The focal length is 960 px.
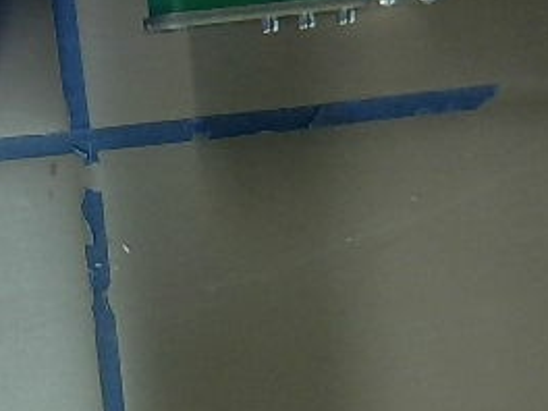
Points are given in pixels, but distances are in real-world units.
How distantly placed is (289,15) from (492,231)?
15.5 centimetres

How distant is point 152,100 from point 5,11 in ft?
0.24

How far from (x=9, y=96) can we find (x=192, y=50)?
0.08m

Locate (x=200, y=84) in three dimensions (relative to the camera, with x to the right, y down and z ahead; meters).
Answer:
(-0.033, -0.054, 0.432)

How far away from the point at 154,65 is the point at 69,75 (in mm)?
38

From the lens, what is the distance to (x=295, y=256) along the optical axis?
44.7cm

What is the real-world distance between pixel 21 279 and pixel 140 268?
0.179 ft

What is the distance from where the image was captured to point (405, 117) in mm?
449

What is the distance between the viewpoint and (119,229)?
43.3 centimetres

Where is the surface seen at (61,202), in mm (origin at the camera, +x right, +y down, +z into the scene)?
(-95, -2, 428)

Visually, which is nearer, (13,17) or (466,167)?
(13,17)

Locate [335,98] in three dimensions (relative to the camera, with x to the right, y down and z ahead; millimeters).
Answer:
(26, -47, 443)

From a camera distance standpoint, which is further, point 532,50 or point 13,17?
point 532,50

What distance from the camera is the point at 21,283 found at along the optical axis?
1.406 ft

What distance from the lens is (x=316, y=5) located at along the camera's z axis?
0.36 metres

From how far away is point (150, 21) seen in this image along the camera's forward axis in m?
0.36

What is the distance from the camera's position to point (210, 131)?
1.428 feet

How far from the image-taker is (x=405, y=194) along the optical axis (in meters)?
0.45

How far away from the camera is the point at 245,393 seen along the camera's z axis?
45.0 centimetres

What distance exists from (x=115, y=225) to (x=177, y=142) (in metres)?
0.05
